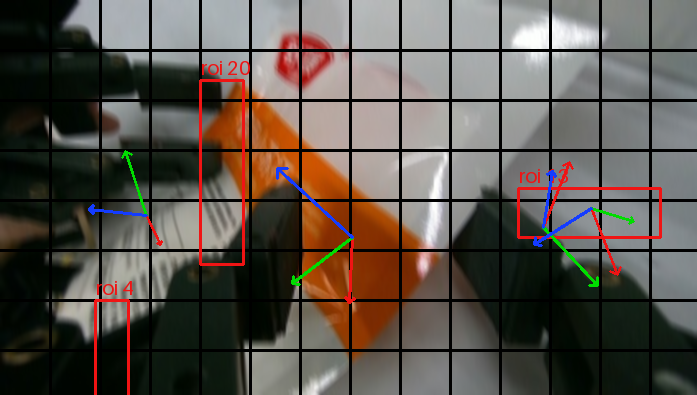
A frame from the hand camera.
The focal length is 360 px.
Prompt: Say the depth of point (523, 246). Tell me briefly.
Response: About 66 millimetres.

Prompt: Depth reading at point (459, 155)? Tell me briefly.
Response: Close to 91 millimetres.

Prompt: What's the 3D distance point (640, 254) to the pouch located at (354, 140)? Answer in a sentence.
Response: I get 84 millimetres.

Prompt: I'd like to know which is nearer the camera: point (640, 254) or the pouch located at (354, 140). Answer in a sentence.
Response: Point (640, 254) sits closer.

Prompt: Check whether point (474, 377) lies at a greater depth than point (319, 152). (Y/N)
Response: N

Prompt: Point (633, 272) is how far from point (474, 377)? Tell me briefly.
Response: Looks like 49 millimetres.

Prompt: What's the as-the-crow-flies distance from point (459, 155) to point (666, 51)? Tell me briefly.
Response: Roughly 66 millimetres.

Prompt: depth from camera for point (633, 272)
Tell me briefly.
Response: 90 millimetres, roughly.

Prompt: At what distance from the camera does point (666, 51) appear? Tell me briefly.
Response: Approximately 98 millimetres.

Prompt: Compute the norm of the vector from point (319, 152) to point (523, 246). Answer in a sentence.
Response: I'd say 78 millimetres.

